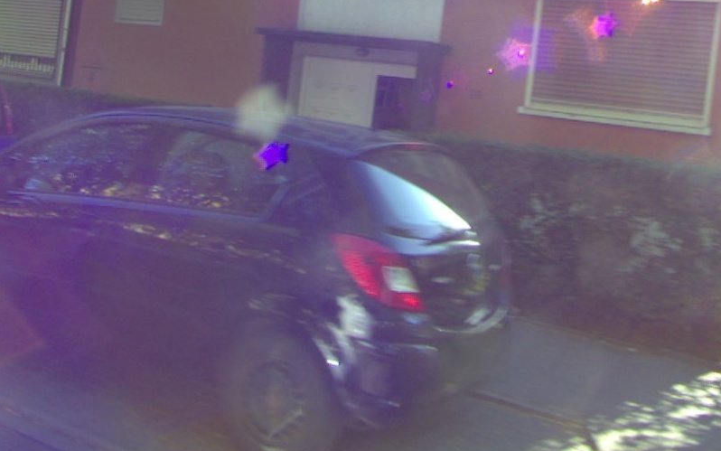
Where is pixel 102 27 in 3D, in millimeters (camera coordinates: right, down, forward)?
(-4060, -3004, 13826)

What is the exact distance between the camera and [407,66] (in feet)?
37.4

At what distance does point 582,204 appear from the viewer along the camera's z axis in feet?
23.1

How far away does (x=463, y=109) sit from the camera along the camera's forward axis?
1070 centimetres

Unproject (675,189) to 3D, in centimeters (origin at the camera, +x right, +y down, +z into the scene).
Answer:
(234, -26, 662)

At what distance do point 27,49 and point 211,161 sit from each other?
1256cm

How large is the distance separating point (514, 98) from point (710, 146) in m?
2.24

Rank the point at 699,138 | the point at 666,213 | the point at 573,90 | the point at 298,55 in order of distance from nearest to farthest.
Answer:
1. the point at 666,213
2. the point at 699,138
3. the point at 573,90
4. the point at 298,55

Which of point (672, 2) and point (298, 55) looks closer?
point (672, 2)

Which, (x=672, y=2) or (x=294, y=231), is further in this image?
(x=672, y=2)

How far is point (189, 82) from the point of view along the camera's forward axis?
12932 mm

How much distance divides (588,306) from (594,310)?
0.46 ft

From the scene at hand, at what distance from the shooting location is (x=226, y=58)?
1256 cm

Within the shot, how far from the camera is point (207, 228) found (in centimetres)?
404

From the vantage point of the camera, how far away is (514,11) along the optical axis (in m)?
10.3

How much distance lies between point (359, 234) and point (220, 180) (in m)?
1.02

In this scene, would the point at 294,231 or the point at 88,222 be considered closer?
the point at 294,231

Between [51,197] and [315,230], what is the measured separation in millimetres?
1603

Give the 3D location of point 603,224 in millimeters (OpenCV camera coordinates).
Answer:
(1867, -12, 6865)

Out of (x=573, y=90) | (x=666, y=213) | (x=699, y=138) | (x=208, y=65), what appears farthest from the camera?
(x=208, y=65)

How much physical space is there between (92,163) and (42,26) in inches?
455

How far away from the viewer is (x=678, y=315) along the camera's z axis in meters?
7.00

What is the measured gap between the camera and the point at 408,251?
3859mm
